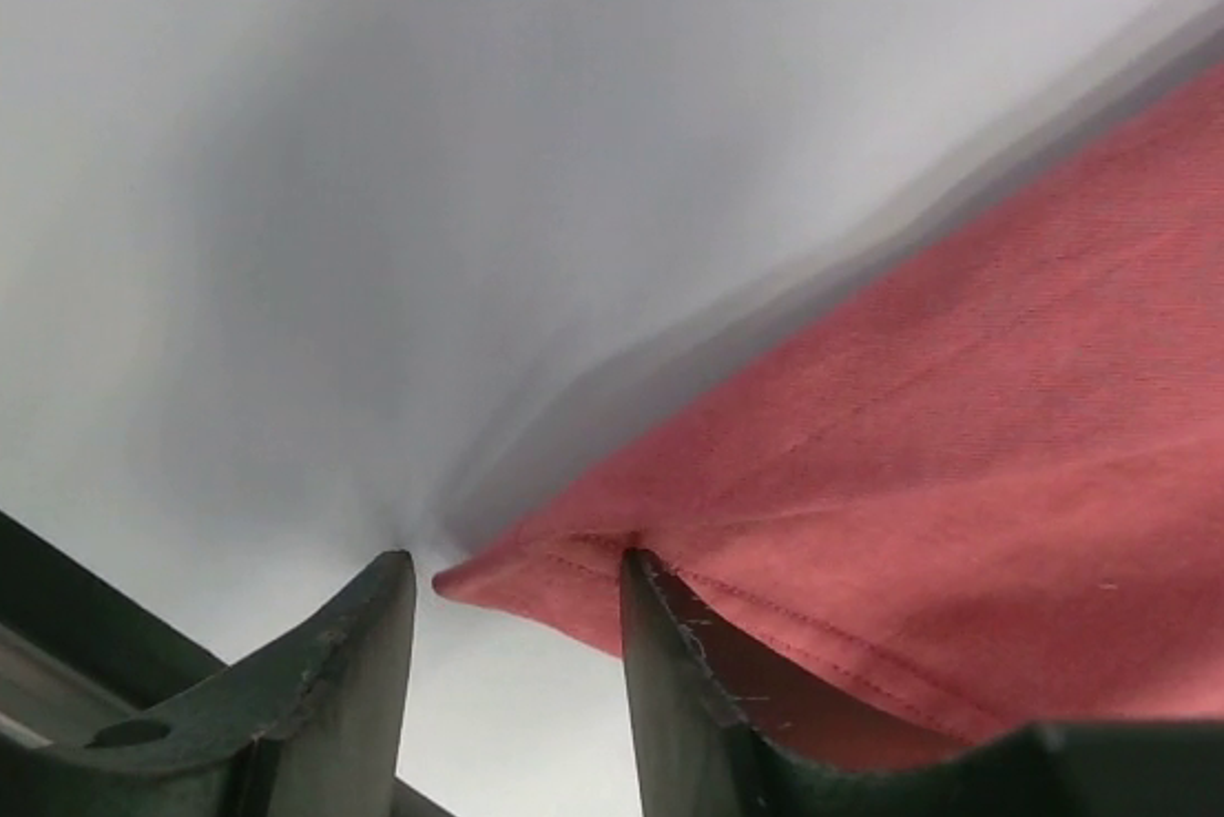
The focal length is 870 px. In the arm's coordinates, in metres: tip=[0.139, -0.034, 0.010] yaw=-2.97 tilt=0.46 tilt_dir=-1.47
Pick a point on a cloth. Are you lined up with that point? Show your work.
Cloth: pixel (950, 501)
Spot straight below the gripper: (506, 567)
Offset right in the picture ≈ 0.074 m
Offset up in the picture ≈ 0.013 m
Picture right, in the arm's axes = (cos(yaw), sin(yaw)) = (cos(-2.97), sin(-2.97)) = (-0.985, -0.171)
Picture up, in the arm's axes = (-sin(yaw), cos(yaw)) = (0.171, -0.985)
Move = offset right × picture right + offset up × picture up = 0.074 × (-0.985, -0.171) + 0.013 × (0.171, -0.985) = (-0.071, -0.025) m
Goal = tip + move = (0.139, -0.034) + (-0.071, -0.025) = (0.068, -0.059) m
Length of the move = √((-0.071)² + (-0.025)²) = 0.075 m
Lined up (within 0.02 m)? 0.075 ≥ 0.02, so no
